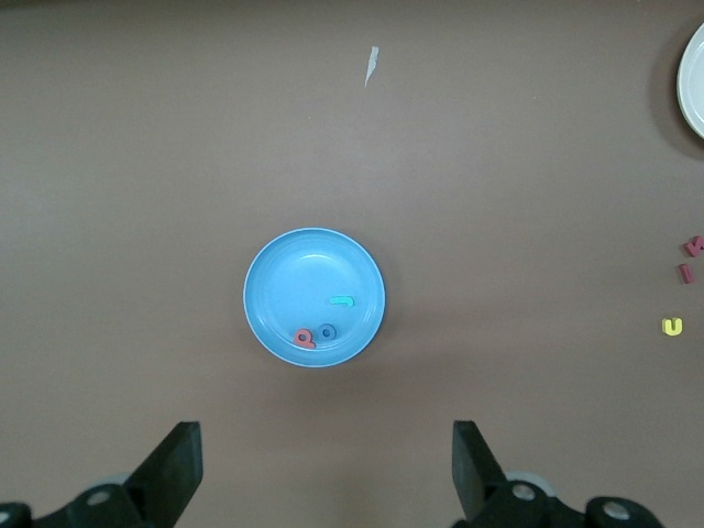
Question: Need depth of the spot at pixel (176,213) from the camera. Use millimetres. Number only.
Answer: 613

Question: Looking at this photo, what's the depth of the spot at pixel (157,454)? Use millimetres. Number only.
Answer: 125

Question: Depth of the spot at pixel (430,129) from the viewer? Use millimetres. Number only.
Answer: 588

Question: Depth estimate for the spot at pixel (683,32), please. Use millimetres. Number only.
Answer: 563

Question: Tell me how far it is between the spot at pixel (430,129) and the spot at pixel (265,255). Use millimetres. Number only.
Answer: 289

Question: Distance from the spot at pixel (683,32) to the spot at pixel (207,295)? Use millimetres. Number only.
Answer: 744

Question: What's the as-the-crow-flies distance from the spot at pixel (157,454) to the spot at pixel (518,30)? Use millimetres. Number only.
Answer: 646

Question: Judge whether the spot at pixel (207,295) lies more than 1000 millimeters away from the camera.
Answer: no

